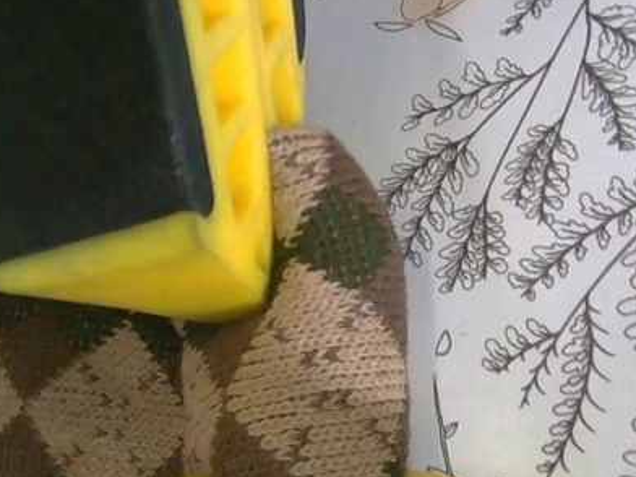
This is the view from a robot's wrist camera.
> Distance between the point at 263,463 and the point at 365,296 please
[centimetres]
2.5 cm.
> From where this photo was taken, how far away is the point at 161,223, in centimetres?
6.5 cm.
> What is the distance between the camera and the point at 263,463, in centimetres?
7.9 cm.
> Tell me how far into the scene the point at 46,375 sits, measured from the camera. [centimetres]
11.3 cm.
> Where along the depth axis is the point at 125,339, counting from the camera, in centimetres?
11.1 cm.
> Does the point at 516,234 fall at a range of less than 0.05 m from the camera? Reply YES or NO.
NO.
